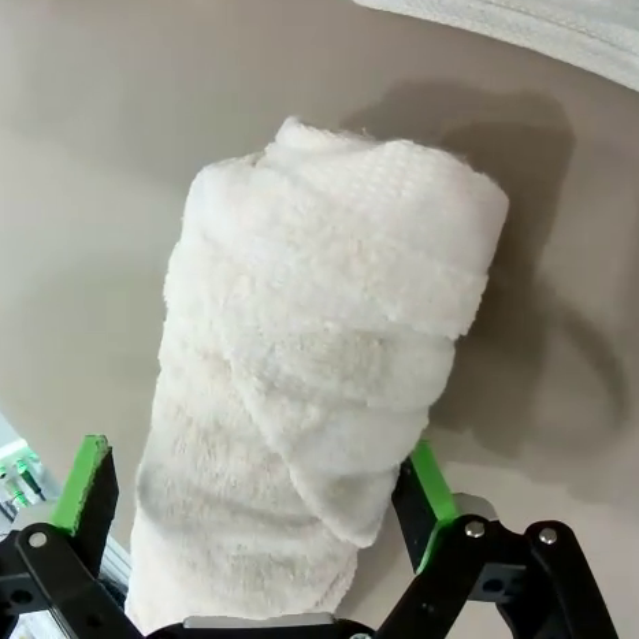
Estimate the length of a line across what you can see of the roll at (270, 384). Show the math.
True size ≈ 6.8 cm
Endpoints: (159, 353), (424, 427)
Apparent size = √((424 − 159)² + (427 − 353)²) = 275 px
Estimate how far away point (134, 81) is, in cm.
20.3
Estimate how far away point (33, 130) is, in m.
0.260
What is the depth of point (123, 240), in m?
0.227
